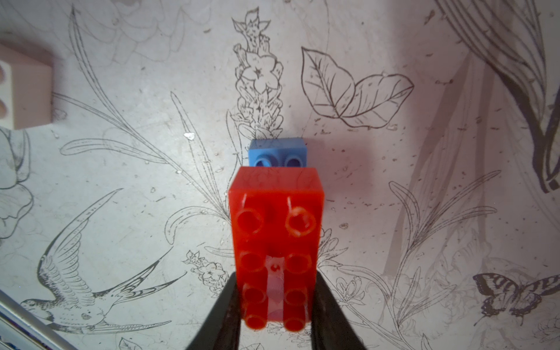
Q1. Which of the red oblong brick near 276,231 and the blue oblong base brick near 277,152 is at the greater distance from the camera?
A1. the blue oblong base brick

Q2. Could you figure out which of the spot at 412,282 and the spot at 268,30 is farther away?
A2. the spot at 412,282

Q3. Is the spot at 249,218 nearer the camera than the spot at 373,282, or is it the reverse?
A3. the spot at 249,218

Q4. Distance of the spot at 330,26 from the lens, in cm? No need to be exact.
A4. 10 centimetres

